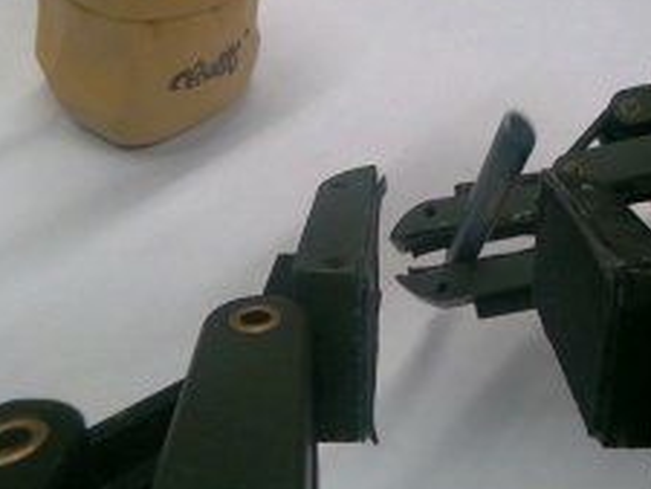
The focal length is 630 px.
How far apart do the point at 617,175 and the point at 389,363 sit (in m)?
0.105

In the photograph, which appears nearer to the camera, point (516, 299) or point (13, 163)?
point (516, 299)

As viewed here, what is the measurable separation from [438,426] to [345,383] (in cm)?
14.0

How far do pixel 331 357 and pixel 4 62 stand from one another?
0.248 metres

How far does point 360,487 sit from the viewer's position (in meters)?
0.195

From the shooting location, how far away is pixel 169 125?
0.807 ft

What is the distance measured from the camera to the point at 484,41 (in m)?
0.331

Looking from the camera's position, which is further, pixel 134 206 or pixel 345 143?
pixel 345 143

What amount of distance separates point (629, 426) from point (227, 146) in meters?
0.213

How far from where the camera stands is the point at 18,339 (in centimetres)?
20.7

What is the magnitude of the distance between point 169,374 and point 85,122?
0.340 ft

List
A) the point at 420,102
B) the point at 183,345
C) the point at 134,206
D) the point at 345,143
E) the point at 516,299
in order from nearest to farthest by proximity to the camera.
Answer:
the point at 516,299 → the point at 183,345 → the point at 134,206 → the point at 345,143 → the point at 420,102

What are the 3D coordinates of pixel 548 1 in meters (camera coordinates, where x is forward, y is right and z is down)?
(0.363, 0.136, -0.148)

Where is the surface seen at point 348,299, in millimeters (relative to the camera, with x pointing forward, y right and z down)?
(78, 3, 7)

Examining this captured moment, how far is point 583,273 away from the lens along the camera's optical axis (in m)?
0.079

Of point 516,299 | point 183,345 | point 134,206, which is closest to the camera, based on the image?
point 516,299

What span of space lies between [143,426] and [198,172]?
0.191 metres

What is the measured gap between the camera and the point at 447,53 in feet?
1.050

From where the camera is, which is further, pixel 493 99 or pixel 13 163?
pixel 493 99

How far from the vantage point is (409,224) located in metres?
0.166

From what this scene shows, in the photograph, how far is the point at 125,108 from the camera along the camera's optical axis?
23.3 centimetres

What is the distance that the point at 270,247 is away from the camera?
0.783 feet

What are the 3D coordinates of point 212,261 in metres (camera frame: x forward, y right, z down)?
(0.232, -0.040, 0.006)
